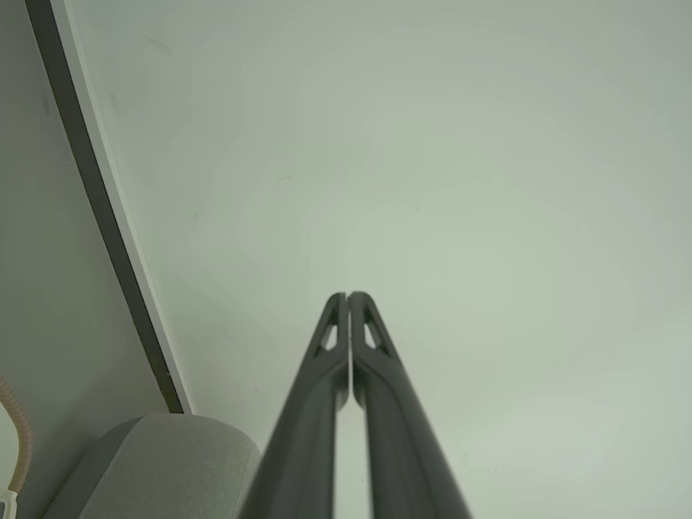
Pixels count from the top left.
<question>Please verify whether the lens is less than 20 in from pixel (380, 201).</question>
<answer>no</answer>
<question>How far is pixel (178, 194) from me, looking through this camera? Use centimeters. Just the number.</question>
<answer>64.3</answer>
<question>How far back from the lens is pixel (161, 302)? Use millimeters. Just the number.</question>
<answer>759</answer>
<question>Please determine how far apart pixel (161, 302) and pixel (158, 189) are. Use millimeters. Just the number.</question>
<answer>262</answer>
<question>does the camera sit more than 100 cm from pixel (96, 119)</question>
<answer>no</answer>
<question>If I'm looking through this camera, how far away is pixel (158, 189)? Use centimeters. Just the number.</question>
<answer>63.8</answer>
